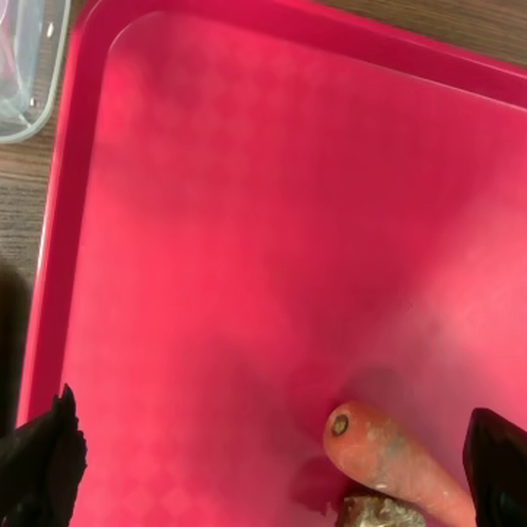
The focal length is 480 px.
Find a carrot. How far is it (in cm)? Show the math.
Pixel: (376, 453)
Opposite edges: (387, 494), (418, 444)
Size in pixels = sqrt((418 - 387)^2 + (494 - 444)^2) = 59 px
True size ≈ 2.8 cm
Depth = focal length * true size / size in pixels = 480 * 2.8 / 59 = 22.8 cm
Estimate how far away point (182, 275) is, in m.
0.229
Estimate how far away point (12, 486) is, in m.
0.072
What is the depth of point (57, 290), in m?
0.206
